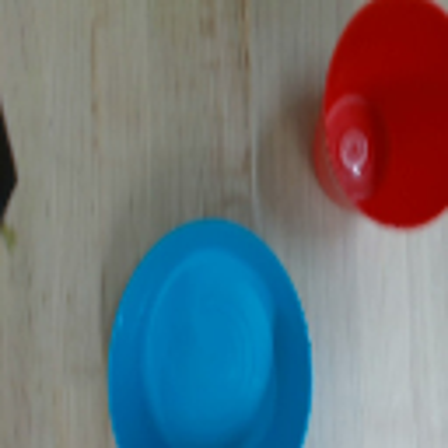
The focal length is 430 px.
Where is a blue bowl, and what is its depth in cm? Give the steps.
Location: (211, 344)
Edge pixels: (113, 334), (306, 334)
Apparent size = 306 − 113 = 193 px
Real size ≈ 14.0 cm
Depth = focal length × real size / apparent size = 430 × 14.0 / 193 = 31.2 cm
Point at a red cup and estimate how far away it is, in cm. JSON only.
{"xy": [383, 148], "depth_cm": 32.2}
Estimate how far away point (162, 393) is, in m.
0.324
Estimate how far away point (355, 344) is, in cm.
32.3
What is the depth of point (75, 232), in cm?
33.3
